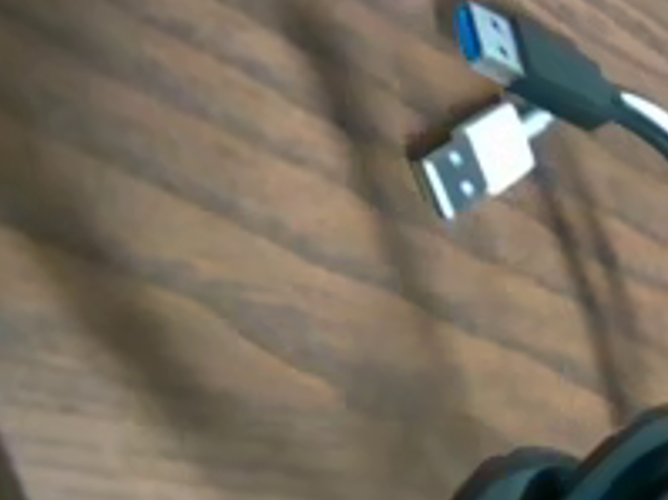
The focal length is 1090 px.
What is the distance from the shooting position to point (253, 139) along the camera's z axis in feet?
0.626

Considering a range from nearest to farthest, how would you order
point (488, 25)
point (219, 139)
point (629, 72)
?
point (219, 139), point (488, 25), point (629, 72)

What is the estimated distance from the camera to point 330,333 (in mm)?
199

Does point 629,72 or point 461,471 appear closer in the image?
point 461,471

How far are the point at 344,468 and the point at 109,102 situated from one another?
3.05 inches

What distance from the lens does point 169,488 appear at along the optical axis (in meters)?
0.180

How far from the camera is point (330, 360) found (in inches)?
7.85

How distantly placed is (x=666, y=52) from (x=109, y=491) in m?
0.159

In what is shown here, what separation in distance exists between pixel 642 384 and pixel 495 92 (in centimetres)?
7.7

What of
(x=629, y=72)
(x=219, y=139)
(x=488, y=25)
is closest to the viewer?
(x=219, y=139)

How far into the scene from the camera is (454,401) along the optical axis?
0.707 ft

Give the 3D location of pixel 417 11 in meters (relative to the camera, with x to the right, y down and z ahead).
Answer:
(0.016, -0.044, 0.211)

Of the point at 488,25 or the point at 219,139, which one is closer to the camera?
the point at 219,139

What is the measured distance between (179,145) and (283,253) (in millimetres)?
26

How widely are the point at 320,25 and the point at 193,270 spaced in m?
0.050

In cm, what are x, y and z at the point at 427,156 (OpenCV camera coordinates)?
(1.8, -1.7, 20.9)

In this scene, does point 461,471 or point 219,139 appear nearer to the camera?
point 219,139

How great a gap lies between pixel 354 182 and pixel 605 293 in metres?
0.071

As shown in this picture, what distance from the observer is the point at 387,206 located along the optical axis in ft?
0.678

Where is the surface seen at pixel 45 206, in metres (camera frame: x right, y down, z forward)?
(-0.044, -0.006, 0.170)

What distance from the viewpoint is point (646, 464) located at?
3.80 inches

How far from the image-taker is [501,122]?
217 millimetres

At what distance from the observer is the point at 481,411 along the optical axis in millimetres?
220
